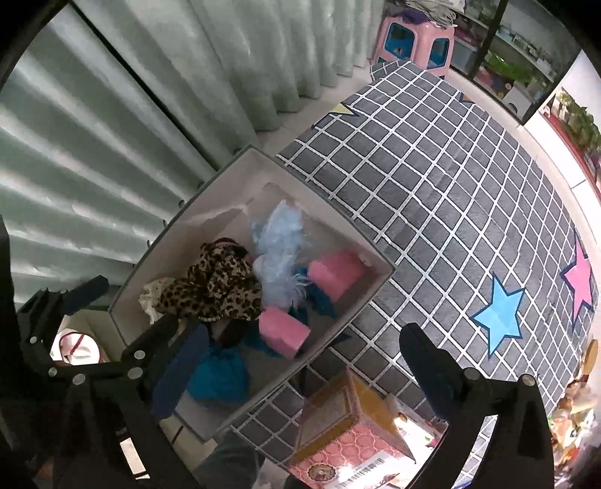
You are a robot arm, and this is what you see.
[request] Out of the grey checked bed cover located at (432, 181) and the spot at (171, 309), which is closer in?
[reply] The spot at (171, 309) is closer to the camera.
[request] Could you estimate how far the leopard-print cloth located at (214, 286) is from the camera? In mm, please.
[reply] It's roughly 221 mm from the lens.
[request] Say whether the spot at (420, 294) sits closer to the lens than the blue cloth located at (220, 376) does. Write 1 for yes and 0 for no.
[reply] 0
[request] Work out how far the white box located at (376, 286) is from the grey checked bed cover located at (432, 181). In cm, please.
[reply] Around 21.9 cm, point to point.
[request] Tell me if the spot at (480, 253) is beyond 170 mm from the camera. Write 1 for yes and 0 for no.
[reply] 1
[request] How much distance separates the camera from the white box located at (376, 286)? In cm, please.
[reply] The depth is 20.4 cm.
